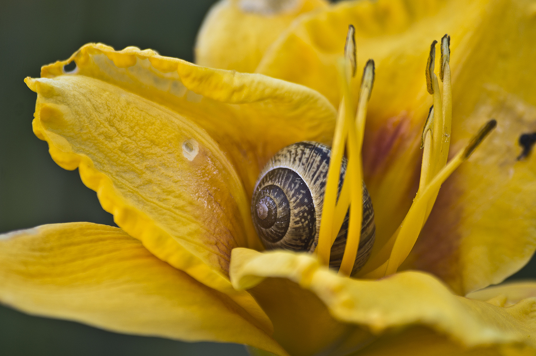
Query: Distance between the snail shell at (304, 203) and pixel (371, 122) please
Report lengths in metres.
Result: about 0.047 m
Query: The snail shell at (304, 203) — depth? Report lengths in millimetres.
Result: about 147 mm
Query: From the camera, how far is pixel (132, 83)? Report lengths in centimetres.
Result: about 15.8 cm
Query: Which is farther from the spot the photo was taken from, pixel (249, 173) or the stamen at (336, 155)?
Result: pixel (249, 173)
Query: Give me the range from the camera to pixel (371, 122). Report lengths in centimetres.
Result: about 18.5 cm
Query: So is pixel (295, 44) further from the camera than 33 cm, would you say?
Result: nope
